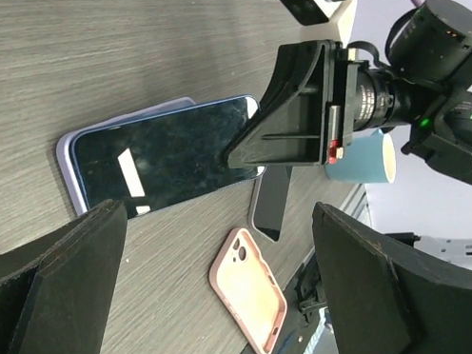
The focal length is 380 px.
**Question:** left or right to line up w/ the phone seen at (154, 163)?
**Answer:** Left

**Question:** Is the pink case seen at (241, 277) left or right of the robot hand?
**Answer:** Right

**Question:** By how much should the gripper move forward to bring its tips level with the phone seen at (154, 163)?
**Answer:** 98mm

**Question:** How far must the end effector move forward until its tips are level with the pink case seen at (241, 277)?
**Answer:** 86mm

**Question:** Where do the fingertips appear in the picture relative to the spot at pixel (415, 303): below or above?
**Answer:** Above

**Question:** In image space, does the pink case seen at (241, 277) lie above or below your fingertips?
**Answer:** Below

